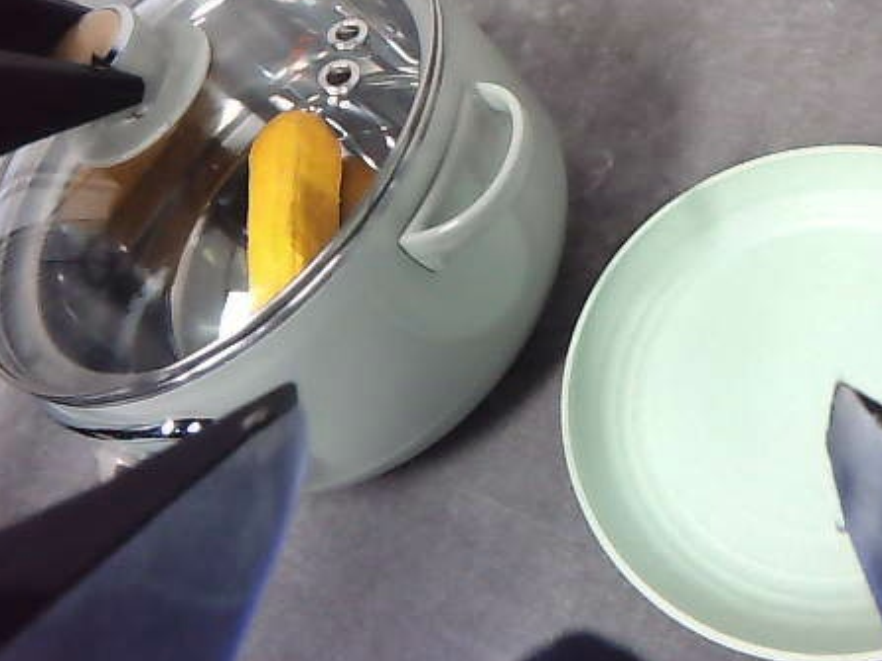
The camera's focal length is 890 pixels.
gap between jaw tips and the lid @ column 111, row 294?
Estimated at 0.361 meters.

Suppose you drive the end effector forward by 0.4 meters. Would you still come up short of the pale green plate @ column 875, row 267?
No.

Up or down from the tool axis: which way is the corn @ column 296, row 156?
It's down.

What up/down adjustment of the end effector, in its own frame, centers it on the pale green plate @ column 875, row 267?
Go 0.071 meters down.

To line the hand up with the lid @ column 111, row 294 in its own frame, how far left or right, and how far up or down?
Shift 0.216 meters to the left and 0.108 meters down.

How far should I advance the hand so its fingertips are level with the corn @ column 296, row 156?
Something like 0.303 meters.

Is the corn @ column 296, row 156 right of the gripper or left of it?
Left!

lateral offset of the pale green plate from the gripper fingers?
Roughly 0.125 meters to the right.

